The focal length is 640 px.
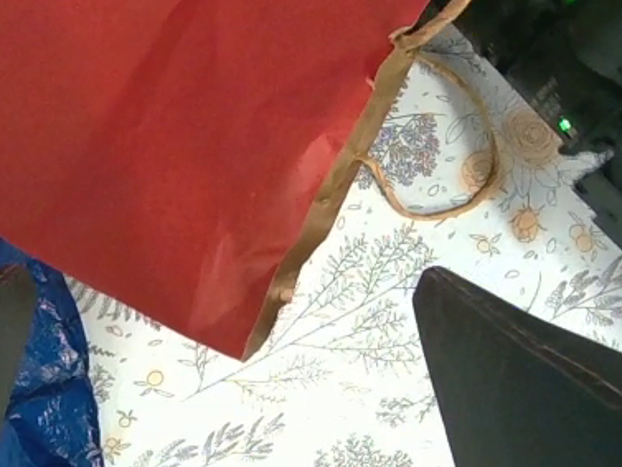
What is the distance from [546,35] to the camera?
307 millimetres

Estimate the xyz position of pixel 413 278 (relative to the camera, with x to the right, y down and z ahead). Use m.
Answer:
(0.058, 0.025, 0.380)

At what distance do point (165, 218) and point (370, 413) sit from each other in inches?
8.47

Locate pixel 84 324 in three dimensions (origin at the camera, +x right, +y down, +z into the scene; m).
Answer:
(-0.123, 0.049, 0.340)

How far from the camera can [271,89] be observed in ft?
0.67

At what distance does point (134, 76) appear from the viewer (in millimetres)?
216

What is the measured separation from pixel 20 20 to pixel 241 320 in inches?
5.31

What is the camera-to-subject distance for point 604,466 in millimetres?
83

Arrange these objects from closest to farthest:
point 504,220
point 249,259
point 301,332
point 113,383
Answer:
point 249,259 < point 113,383 < point 301,332 < point 504,220

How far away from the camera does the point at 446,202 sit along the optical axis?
0.39m

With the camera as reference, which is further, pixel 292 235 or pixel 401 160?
pixel 401 160

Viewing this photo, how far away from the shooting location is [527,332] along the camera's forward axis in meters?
0.11

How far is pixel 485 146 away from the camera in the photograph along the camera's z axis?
397 millimetres

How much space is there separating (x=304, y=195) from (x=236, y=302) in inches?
1.51

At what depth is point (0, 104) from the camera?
0.688ft

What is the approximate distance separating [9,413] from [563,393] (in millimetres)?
296

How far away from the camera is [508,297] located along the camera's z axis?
39.2 cm

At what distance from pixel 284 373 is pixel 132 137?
19.3 cm

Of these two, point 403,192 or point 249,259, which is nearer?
point 249,259

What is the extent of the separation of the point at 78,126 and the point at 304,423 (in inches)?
8.61

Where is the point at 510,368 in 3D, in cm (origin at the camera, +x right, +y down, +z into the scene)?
(3.2, 2.1, 10.8)

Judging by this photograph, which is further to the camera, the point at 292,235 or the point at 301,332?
the point at 301,332

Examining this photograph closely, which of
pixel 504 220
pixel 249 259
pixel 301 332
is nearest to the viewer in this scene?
pixel 249 259
